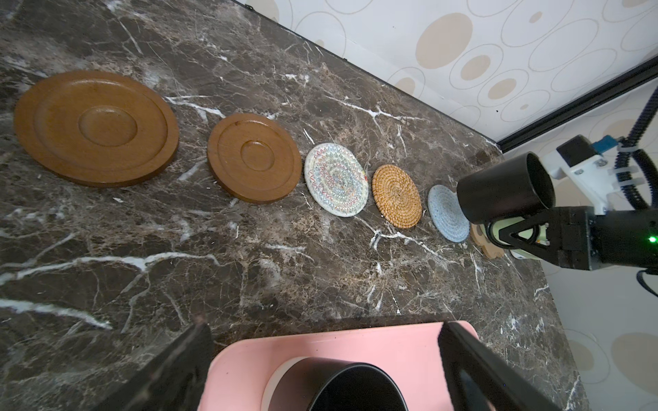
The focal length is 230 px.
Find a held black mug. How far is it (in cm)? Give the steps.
Position in the image: (506, 192)
Opposite edges: (494, 165), (514, 216)
Span in the image = sqrt((514 - 494)**2 + (216 - 165)**2) = 55 px
Real span ~ 7.6 cm
Distance = focal length * real span / span in the image = 230 * 7.6 / 55 = 31.8 cm
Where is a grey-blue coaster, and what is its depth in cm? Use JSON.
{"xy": [448, 213], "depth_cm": 43.3}
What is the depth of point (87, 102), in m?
0.209
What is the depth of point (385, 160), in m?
0.404
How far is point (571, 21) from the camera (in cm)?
43.7
